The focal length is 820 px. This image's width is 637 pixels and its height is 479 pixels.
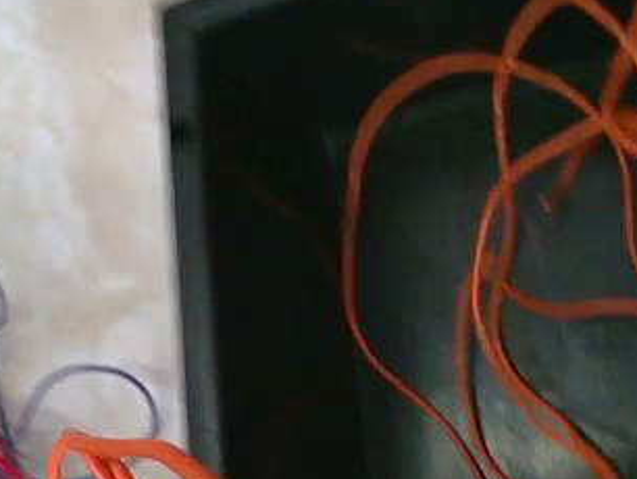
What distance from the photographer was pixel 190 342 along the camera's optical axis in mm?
175

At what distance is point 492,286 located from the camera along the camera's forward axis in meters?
0.226

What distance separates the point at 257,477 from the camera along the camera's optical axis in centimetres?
17.5

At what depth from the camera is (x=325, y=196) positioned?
247mm

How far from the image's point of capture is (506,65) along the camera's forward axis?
222 millimetres

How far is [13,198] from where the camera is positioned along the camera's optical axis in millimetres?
313

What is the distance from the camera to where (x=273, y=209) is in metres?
0.211

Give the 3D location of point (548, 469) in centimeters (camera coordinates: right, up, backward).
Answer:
(6.0, -6.0, -21.0)

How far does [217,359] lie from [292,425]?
0.111 ft

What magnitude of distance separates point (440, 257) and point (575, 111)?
54 mm

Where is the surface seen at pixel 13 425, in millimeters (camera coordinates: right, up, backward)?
(-109, -67, -290)

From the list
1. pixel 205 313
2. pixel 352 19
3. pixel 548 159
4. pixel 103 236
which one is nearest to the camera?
pixel 205 313

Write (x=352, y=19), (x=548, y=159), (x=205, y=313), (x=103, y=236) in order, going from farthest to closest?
(x=103, y=236) → (x=548, y=159) → (x=352, y=19) → (x=205, y=313)

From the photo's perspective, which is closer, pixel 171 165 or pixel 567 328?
pixel 171 165

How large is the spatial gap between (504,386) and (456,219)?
4.9 centimetres

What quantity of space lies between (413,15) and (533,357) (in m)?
0.094

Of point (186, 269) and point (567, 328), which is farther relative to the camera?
point (567, 328)

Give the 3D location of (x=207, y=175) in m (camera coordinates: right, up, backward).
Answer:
(-0.025, 0.014, -0.184)

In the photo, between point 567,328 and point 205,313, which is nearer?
point 205,313

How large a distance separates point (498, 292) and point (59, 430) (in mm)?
159

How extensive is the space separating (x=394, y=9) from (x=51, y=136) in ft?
0.552

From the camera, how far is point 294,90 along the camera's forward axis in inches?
8.74

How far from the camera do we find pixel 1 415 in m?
0.293
